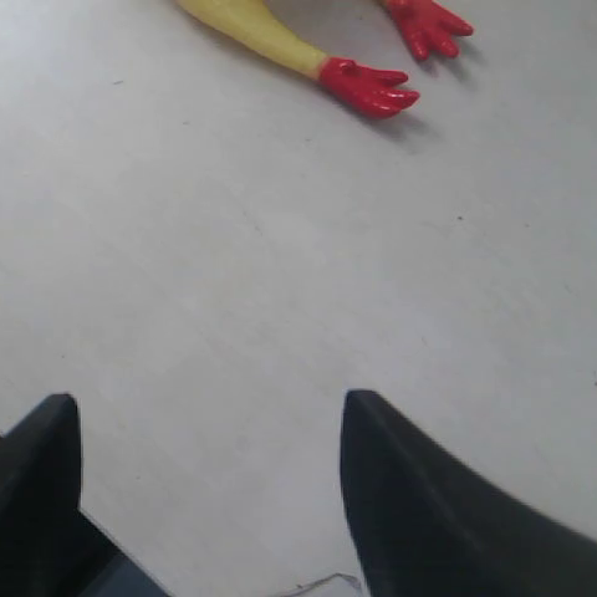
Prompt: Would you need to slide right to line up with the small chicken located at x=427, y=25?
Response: Yes.

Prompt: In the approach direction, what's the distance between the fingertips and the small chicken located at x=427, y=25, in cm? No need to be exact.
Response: 22 cm.

